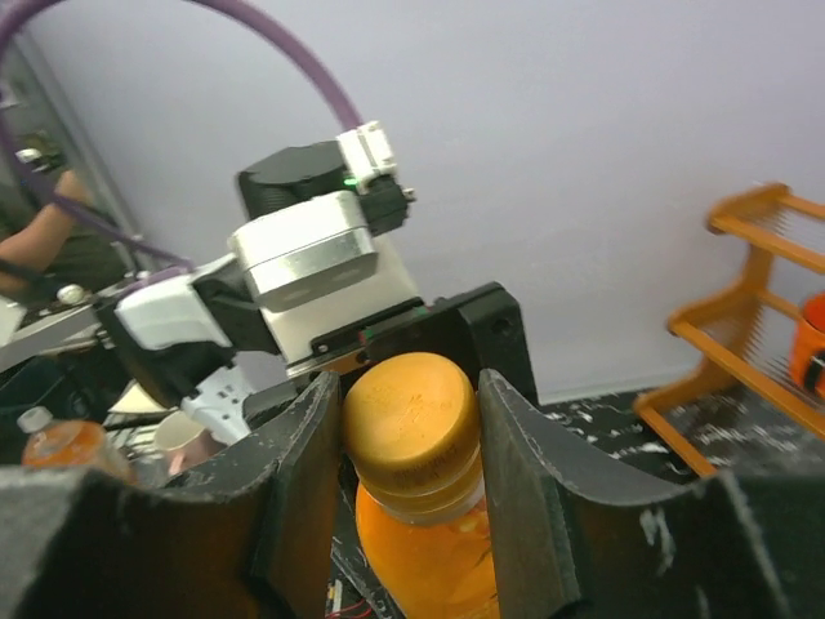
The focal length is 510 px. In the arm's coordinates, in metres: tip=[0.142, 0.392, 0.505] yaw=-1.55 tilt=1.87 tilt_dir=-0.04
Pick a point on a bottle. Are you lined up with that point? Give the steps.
Bottle: at (410, 412)
Spot straight below the gripper: (411, 380)
Gap right in the picture ~ 0.002 m
Gap up in the picture ~ -0.021 m
Picture right, in the arm's axes = (cos(yaw), sin(yaw)) = (cos(-1.55), sin(-1.55)) = (0.021, -1.000)
Picture up, in the arm's axes = (-sin(yaw), cos(yaw)) = (1.000, 0.021)
Move = gap right * picture right + gap up * picture up = 0.002 * (0.021, -1.000) + (-0.021) * (1.000, 0.021) = (-0.021, -0.002) m
Target = tip + move = (0.142, 0.392) + (-0.021, -0.002) = (0.121, 0.390) m
Length of the move = sqrt((-0.021)**2 + (-0.002)**2) = 0.021 m
Lined up (within 0.02 m)? 0.021 >= 0.02, so no
